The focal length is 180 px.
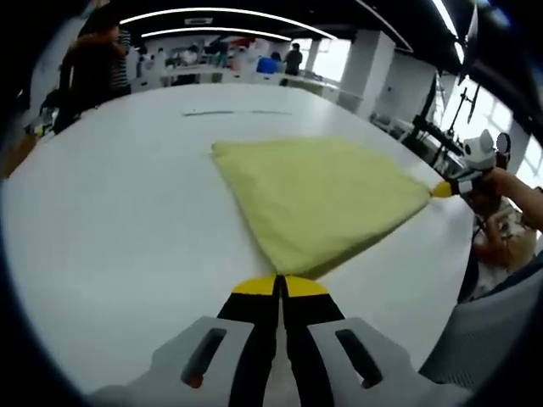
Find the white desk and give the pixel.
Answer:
(110, 212)

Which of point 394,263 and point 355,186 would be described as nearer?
point 394,263

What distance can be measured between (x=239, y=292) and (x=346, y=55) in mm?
5831

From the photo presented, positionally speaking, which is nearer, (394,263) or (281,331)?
(281,331)

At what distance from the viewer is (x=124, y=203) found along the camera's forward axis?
0.146 m

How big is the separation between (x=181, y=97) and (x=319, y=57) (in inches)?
237.21

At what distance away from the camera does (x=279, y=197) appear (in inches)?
7.50

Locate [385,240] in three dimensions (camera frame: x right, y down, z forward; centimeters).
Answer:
(12.4, 4.8, 18.1)

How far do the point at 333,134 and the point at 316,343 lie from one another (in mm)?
441

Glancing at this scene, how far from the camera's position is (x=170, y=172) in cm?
19.9

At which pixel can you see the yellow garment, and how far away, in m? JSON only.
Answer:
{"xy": [318, 199], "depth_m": 0.200}

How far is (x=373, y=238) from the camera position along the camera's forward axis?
0.178m

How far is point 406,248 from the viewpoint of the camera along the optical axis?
0.176 m

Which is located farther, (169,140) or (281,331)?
(169,140)

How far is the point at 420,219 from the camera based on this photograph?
0.228 metres

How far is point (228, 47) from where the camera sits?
4123 mm

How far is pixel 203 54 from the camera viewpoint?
12.931ft

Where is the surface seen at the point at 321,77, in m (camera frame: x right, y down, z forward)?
(1.138, -3.248, 3.919)

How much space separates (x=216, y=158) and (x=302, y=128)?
241 millimetres
